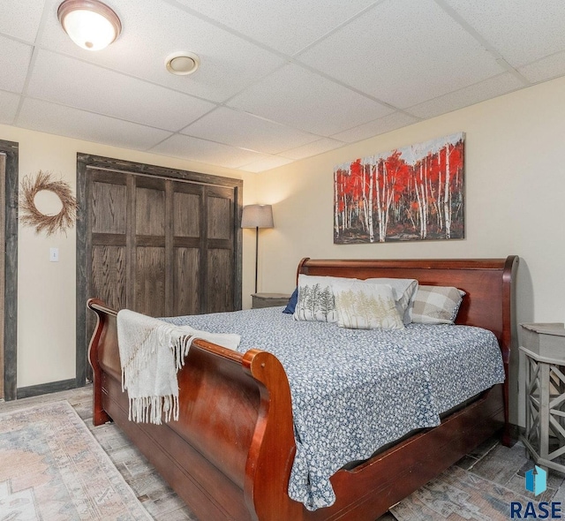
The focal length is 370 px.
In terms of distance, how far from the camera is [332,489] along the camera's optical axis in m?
1.19

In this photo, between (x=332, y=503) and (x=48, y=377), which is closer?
(x=332, y=503)

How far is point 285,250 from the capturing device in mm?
4207

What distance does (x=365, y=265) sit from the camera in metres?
3.13

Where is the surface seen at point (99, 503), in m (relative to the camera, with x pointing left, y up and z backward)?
(0.86, -1.14, -1.71)

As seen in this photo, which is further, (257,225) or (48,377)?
(257,225)

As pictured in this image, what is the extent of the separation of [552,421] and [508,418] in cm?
41

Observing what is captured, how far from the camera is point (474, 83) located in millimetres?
2305

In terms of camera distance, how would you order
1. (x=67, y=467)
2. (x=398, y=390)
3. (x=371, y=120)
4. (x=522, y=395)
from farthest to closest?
(x=371, y=120) → (x=522, y=395) → (x=67, y=467) → (x=398, y=390)

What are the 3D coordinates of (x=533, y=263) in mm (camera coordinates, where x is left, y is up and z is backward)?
(-1591, -20, -2318)

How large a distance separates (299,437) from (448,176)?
2.26 metres

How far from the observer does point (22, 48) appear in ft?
6.27

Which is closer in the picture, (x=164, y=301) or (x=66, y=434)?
(x=66, y=434)

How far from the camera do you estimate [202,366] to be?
153cm

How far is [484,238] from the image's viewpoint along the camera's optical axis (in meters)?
2.56

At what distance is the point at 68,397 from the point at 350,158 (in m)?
3.27

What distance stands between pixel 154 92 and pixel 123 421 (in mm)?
2115

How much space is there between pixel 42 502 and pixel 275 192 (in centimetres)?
341

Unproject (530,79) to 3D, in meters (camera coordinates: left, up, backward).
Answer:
(-1.52, 1.11, -2.25)

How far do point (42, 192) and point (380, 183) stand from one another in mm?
2929

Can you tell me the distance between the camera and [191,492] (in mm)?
1540

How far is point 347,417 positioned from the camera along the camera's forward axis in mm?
1338

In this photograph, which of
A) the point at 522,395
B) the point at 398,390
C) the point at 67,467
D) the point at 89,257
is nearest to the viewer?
the point at 398,390
